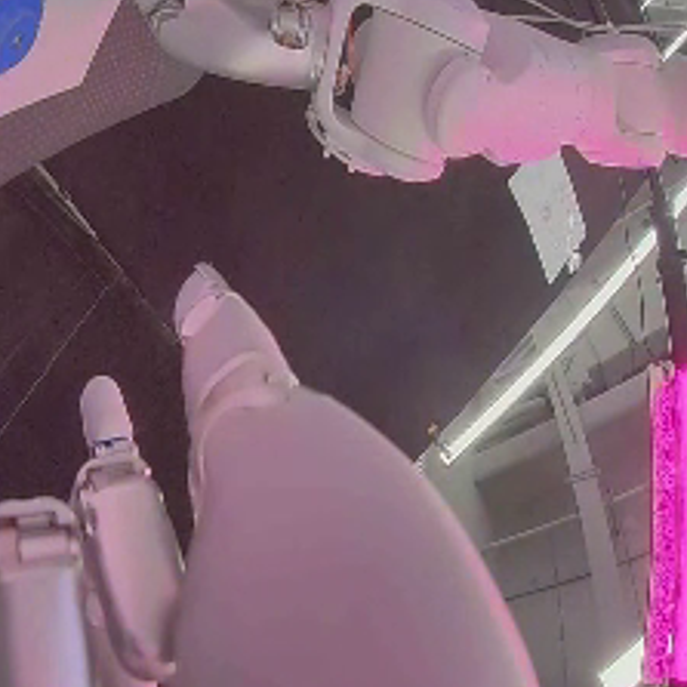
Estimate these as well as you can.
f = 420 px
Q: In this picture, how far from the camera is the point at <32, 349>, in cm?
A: 71.5
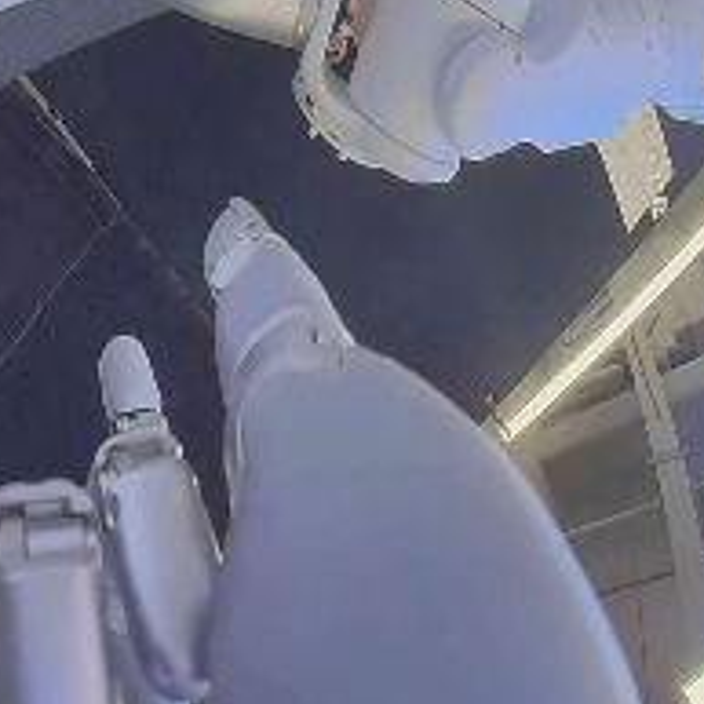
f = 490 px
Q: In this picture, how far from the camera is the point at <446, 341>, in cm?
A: 126.2
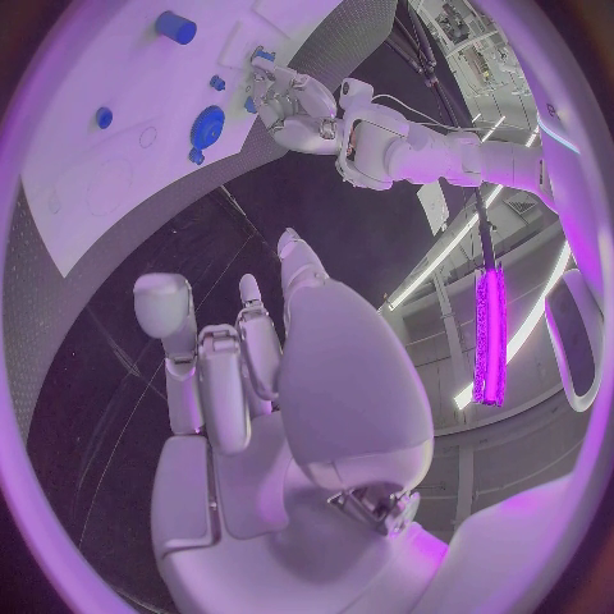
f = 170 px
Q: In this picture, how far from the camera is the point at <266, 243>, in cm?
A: 106.1
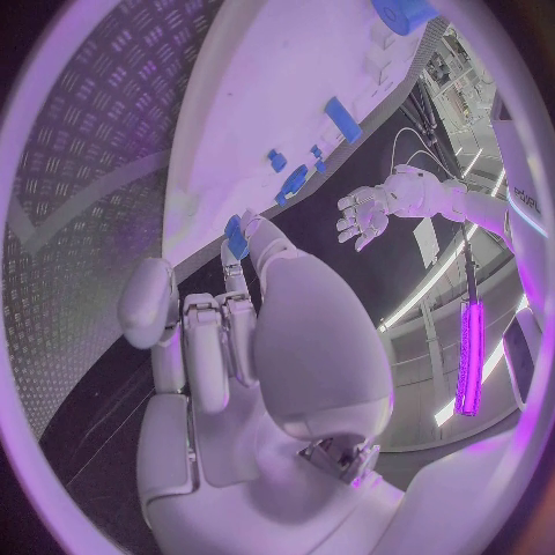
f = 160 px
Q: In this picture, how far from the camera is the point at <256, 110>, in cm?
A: 6.9
